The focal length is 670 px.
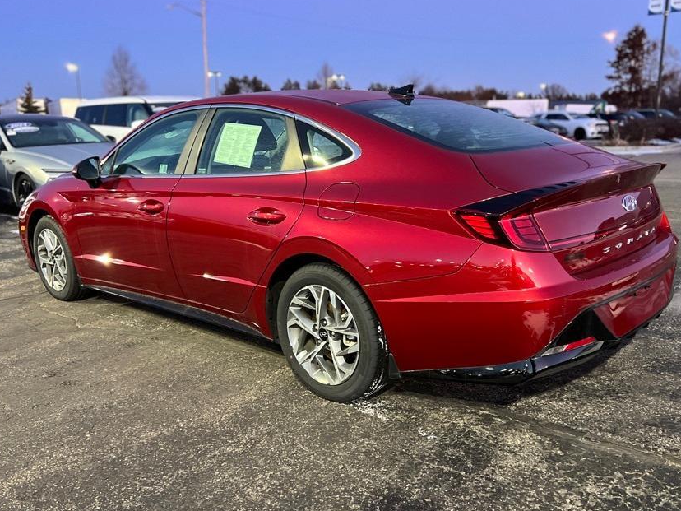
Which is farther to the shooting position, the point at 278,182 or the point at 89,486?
the point at 278,182

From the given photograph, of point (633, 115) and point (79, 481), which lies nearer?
point (79, 481)

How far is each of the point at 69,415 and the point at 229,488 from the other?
119cm

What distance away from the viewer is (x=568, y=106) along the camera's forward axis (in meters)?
58.4

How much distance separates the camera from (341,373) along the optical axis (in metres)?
3.44

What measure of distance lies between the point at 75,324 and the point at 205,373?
1558 mm

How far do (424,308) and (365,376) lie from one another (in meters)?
0.53

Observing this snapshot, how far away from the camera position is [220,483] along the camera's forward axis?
278cm

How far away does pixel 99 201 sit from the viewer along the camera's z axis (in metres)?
4.78

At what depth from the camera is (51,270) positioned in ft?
18.4

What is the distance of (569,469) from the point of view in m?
2.75

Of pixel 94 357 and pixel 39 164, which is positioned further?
pixel 39 164

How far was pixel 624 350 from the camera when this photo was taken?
4.05m

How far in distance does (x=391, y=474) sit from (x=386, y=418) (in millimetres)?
533

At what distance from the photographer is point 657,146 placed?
86.2 feet

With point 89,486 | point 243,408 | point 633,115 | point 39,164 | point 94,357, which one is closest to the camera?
point 89,486

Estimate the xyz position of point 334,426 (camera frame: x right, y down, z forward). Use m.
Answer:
(-0.03, 0.83, 3.24)

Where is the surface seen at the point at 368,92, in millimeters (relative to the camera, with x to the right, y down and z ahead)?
(174, -991, 4106)

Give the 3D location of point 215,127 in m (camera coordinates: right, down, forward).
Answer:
(-0.76, -0.78, 4.14)

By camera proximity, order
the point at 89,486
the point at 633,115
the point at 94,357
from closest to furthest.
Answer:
the point at 89,486
the point at 94,357
the point at 633,115

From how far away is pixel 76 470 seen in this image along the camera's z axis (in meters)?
2.93

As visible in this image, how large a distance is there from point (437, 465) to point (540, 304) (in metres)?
0.81

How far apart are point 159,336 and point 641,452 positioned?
3145 mm
